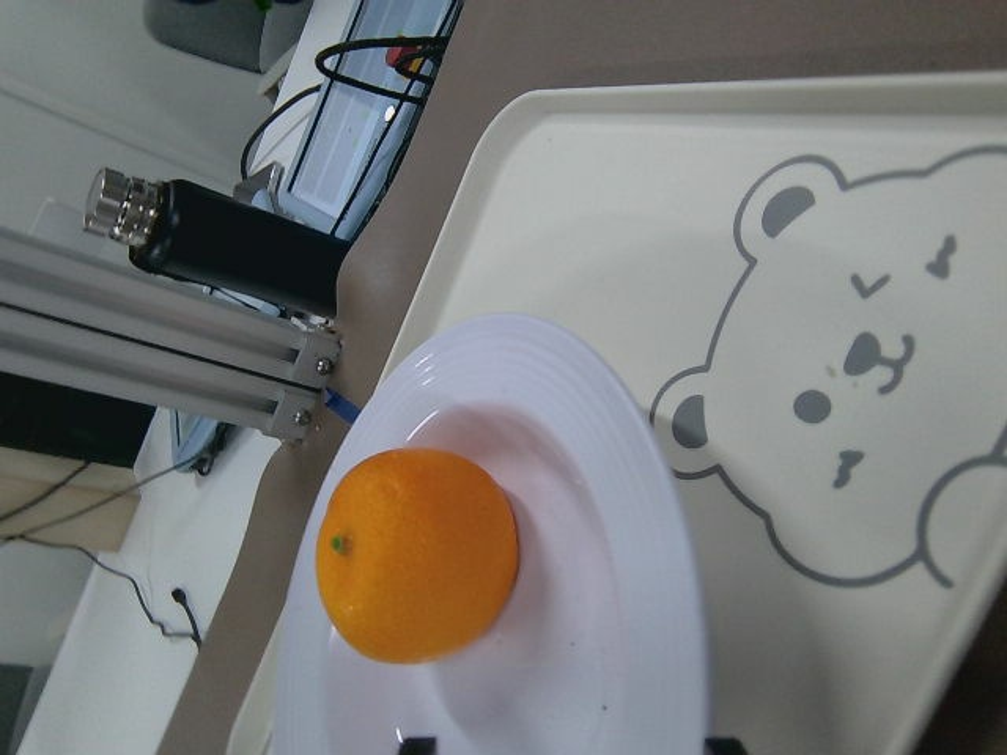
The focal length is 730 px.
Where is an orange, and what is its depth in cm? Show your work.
Location: (417, 552)
Edges: (418, 449), (418, 662)
Size in pixels = 662 − 449 = 213 px
Actual size ≈ 6.1 cm
Distance = focal length × actual size ÷ size in pixels = 730 × 6.1 ÷ 213 = 20.9 cm
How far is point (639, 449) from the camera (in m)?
0.164
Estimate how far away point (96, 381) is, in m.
0.353
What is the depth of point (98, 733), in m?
0.876
